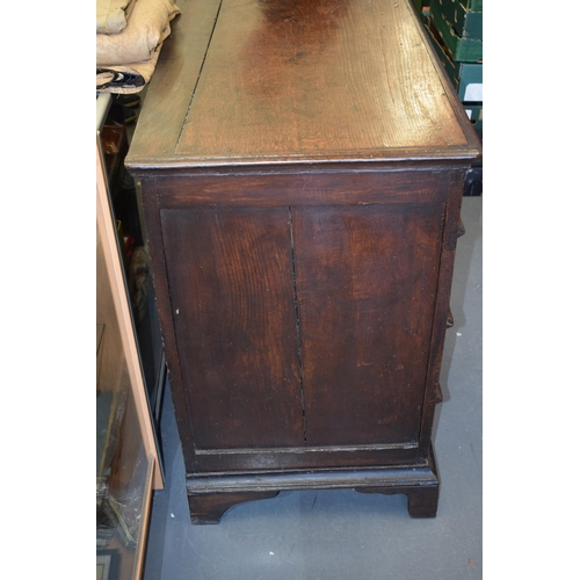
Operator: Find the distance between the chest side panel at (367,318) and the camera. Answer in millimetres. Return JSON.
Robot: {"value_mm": 2278}
